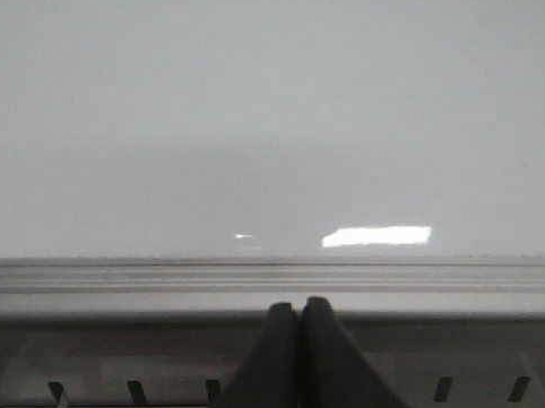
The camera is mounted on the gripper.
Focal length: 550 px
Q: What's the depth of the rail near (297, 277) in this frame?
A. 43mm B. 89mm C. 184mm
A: C
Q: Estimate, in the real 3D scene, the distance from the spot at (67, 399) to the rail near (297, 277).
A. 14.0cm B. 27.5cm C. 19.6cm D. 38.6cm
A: C
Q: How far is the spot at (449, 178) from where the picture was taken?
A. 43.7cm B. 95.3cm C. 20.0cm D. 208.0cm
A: C
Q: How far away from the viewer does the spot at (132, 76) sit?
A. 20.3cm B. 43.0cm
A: A
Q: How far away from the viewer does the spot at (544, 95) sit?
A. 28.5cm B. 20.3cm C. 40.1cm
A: B
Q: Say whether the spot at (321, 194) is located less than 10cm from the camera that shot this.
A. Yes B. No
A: B
